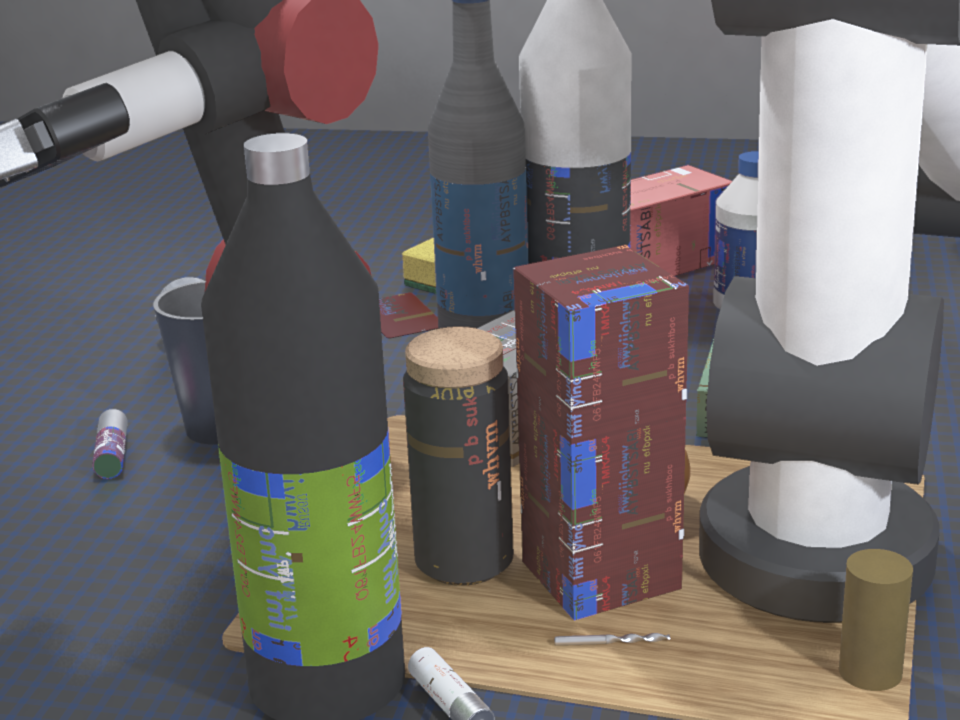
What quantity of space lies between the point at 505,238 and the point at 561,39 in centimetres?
15.9

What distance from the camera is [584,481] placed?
2.824 feet

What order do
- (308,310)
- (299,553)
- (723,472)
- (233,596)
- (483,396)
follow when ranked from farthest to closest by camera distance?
1. (723,472)
2. (233,596)
3. (483,396)
4. (299,553)
5. (308,310)

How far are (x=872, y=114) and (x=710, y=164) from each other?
91.6cm

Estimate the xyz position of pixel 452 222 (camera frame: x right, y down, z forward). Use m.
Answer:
(-0.022, -0.108, 1.193)

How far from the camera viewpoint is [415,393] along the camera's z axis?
2.902 ft

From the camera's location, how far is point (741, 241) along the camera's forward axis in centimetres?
127.3

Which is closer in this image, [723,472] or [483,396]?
[483,396]

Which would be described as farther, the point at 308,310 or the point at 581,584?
the point at 581,584

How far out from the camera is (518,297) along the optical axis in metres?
0.875

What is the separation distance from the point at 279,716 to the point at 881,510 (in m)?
0.369

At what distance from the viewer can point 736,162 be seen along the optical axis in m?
1.682

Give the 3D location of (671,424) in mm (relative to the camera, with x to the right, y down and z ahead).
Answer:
(109, 37, 871)

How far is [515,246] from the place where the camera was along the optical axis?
3.962ft

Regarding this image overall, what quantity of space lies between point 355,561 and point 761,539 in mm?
262

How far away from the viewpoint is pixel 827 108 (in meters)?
0.769

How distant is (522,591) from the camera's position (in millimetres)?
928
